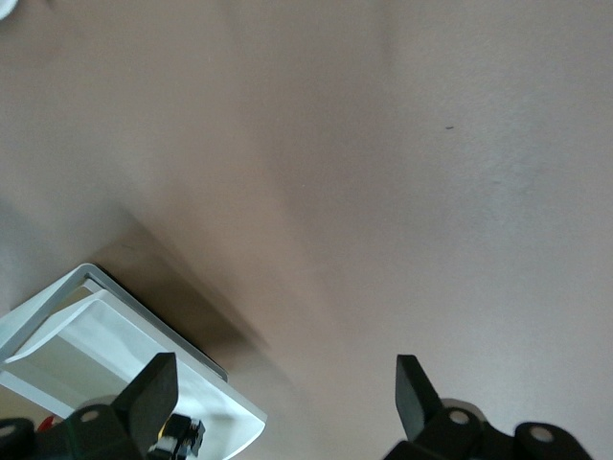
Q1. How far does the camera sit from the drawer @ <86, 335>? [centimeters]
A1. 47.9 centimeters

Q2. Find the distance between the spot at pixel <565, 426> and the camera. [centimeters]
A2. 43.4 centimeters

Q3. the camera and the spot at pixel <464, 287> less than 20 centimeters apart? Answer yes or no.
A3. No

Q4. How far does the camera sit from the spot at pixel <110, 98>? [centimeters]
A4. 31.2 centimeters

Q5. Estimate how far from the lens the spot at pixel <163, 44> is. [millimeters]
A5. 269 millimeters

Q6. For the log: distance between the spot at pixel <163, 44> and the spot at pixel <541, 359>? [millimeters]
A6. 444 millimeters

